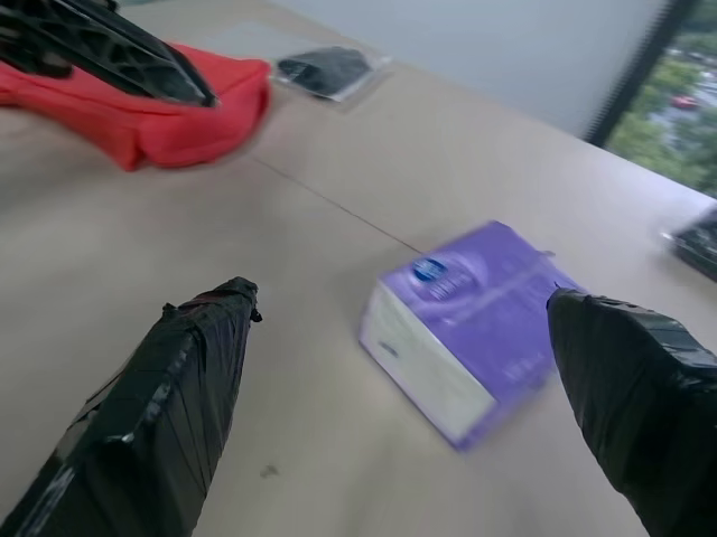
From the camera's view, relative to the red fabric @ (136, 129), the tissue box @ (454, 324) is on the right.
Judged by distance to the camera, the red fabric @ (136, 129) versus the tissue box @ (454, 324) is farther.
the on-screen vertical direction for getting the tissue box @ (454, 324) to the red fabric @ (136, 129) is up
